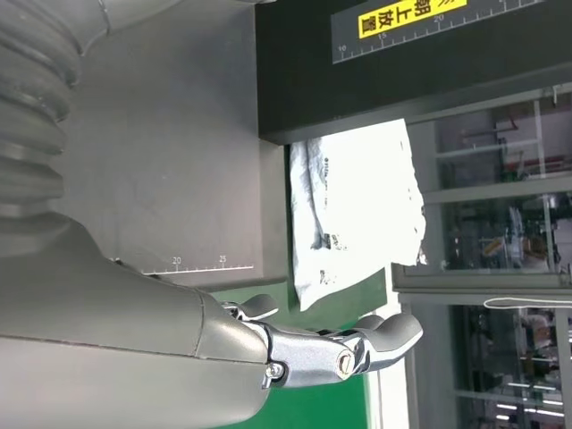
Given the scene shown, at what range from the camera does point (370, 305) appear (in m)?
0.628

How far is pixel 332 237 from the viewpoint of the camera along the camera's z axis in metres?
0.448

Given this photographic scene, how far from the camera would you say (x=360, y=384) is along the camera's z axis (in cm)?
68.4

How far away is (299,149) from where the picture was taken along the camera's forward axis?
1.492 ft

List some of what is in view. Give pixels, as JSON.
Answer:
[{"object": "plate", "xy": [173, 171]}, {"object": "post", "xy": [477, 54]}]
